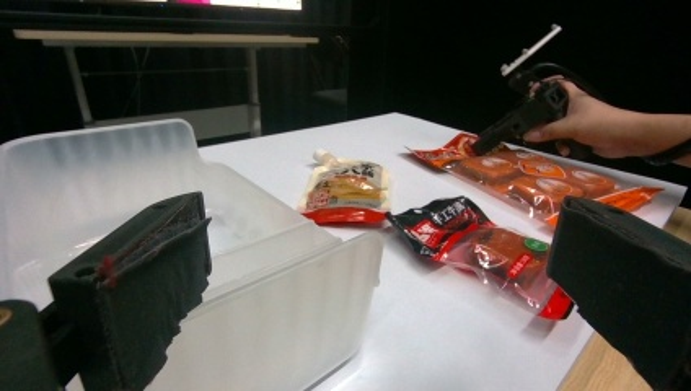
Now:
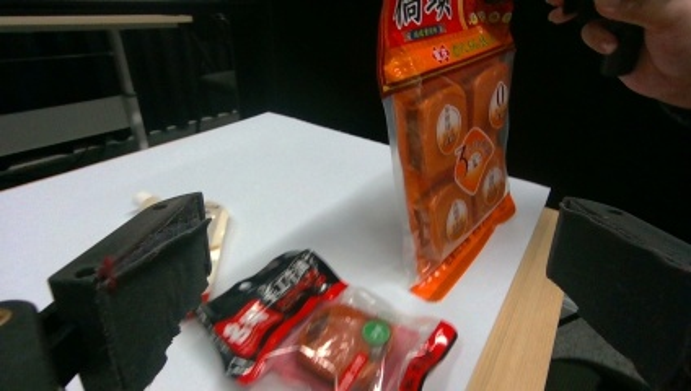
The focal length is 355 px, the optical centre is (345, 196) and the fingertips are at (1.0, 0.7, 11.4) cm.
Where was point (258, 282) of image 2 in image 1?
[427, 210]
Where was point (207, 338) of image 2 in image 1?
[402, 233]
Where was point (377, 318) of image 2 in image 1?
[530, 238]
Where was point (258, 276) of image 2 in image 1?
[426, 206]
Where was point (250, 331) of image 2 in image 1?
[429, 236]
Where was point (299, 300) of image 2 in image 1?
[463, 223]
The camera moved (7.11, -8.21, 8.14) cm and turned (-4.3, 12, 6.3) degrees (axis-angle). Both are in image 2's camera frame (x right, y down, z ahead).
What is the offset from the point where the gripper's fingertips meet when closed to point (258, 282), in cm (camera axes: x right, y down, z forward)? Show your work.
Match in image 1: (427, 210)
Lens distortion: small
With the camera's turn undone = (427, 210) rotated by (4.3, -12, -6.3) degrees = (351, 178)
Parallax in y = 178 - 282 = -104 px
Pixels from centre = 178 - 196 = -18 px
Depth = (focal length · move down - pixels from centre · move ahead) / parallax = (355 · (-8.21) - (-18) · 8.14) / (-104) = (-2914.55 - (-146.52)) / (-104) = -2768.03 / (-104) = 26.6 cm
Right of the camera = (x - centre x) · depth / focal length = (258 - 345) · 26.6 / 355 = -6.5 cm
Down from the camera = (y - centre y) · depth / focal length = (282 - 196) · 26.6 / 355 = 6.4 cm
From the fingertips = (right, down, depth) - fingertips = (-6.5, 6.4, 26.6) - (1.0, 0.7, 11.4) = (-7.5, 5.7, 15.2) cm
Is that point where the fingertips would close? no
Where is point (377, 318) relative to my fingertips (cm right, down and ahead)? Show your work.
Match in image 1: (530, 238)
Lens distortion: small
With the camera's turn undone = (530, 238) rotated by (4.3, -12, -6.3) degrees = (445, 194)
Parallax in y = 194 - 318 = -124 px
Pixels from centre = 194 - 196 = -2 px
Depth = (focal length · move down - pixels from centre · move ahead) / parallax = (355 · (-8.21) - (-2) · 8.14) / (-124) = (-2914.55 - (-16.28)) / (-124) = -2898.27 / (-124) = 23.4 cm
Right of the camera = (x - centre x) · depth / focal length = (377 - 345) · 23.4 / 355 = 2.1 cm
Down from the camera = (y - centre y) · depth / focal length = (318 - 196) · 23.4 / 355 = 8.0 cm
From the fingertips = (right, down, depth) - fingertips = (2.1, 8.0, 23.4) - (1.0, 0.7, 11.4) = (1.1, 7.3, 12.0) cm
Is that point where the fingertips would close? no
